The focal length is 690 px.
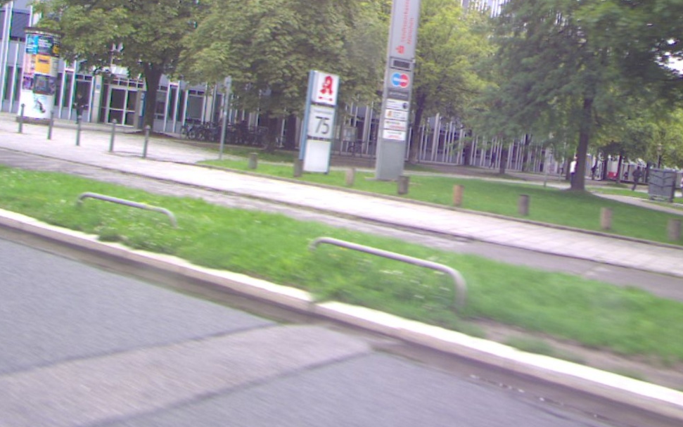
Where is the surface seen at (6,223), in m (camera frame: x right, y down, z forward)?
(-3.90, 0.08, 9.20)

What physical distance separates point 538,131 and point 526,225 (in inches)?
407

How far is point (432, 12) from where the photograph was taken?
35.8 meters

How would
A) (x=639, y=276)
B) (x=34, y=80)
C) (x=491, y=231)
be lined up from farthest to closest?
(x=34, y=80)
(x=491, y=231)
(x=639, y=276)

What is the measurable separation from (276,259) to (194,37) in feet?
80.1

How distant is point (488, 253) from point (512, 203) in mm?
7884

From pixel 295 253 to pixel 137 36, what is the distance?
96.2 feet

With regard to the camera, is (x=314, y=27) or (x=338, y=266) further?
(x=314, y=27)

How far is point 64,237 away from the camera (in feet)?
28.1

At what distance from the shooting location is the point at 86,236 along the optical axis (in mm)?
8541

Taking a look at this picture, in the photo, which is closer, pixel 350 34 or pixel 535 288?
pixel 535 288

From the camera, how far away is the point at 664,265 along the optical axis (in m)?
9.58

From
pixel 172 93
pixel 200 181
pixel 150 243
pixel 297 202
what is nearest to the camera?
pixel 150 243

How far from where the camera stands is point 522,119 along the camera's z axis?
23.1 m

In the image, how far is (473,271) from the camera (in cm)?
767

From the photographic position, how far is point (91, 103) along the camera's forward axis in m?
50.0

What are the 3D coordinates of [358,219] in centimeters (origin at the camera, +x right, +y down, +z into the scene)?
(32, 10, 1206)

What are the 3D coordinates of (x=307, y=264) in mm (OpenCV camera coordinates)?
(-301, 474, 7066)

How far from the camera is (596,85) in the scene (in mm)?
19987

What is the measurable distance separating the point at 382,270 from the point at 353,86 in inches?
902

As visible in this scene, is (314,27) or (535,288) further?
(314,27)

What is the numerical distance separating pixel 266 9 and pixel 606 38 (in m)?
17.0

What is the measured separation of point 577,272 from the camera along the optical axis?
8.67 m
